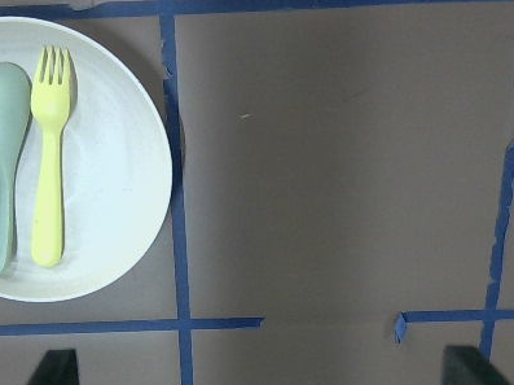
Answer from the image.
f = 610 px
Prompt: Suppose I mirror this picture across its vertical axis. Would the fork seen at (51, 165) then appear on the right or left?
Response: right

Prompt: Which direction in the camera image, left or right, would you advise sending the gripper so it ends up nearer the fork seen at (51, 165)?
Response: left

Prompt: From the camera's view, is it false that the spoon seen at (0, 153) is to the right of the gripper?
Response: yes

